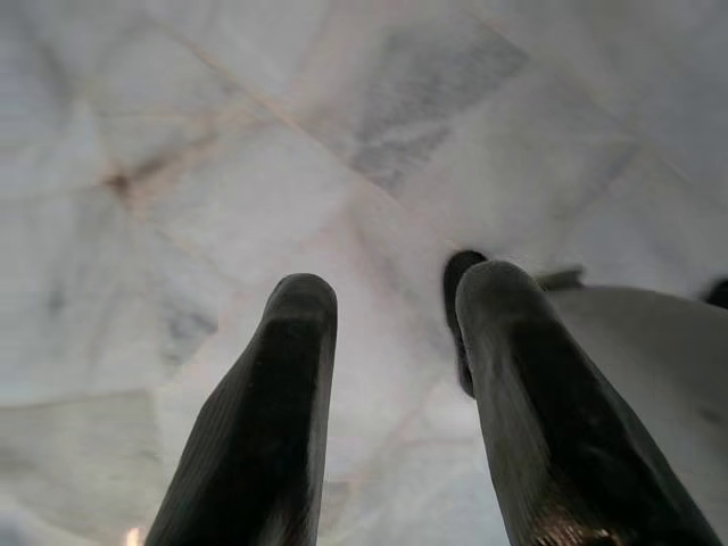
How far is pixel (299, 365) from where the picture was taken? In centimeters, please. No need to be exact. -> 7 centimeters
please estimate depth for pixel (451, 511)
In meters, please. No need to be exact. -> 0.65 meters
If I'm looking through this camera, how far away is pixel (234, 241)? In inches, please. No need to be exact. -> 26 inches
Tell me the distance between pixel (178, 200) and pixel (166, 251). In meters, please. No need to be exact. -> 0.08 meters
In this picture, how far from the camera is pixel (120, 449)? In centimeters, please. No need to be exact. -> 72 centimeters
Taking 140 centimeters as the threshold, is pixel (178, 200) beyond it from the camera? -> No
